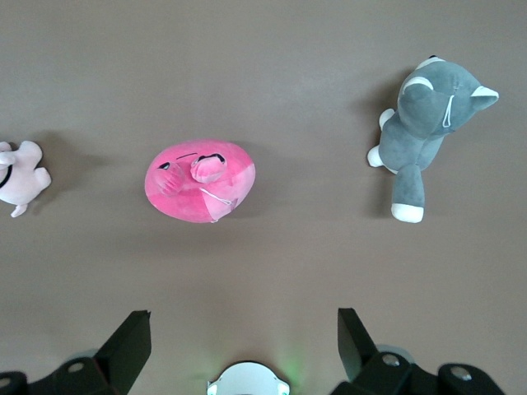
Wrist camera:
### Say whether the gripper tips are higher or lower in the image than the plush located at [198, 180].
Lower.

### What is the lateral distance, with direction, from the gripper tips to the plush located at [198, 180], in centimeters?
Left by 8.0 cm.

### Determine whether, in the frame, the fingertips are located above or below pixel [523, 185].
Below.

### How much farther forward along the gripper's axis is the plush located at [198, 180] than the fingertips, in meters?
0.295 m.

